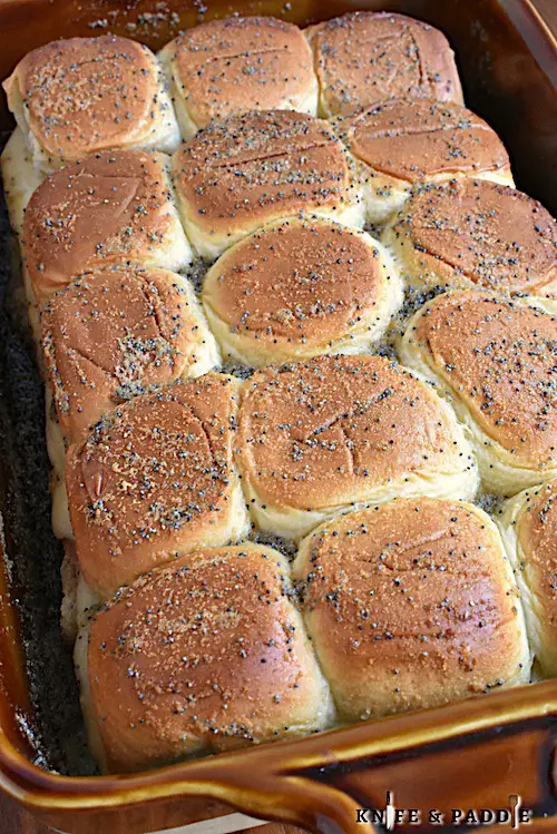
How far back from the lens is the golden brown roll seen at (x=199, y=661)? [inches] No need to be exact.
I'd estimate 13 inches.
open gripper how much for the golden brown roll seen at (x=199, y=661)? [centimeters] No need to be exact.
Approximately 6 centimeters.
